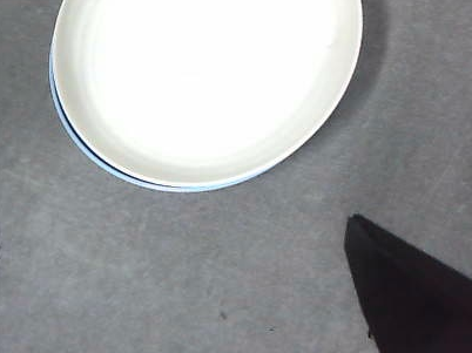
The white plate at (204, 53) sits 252 mm from the gripper's fingertips.
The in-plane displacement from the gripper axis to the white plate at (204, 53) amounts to 23 mm right and 25 mm down.
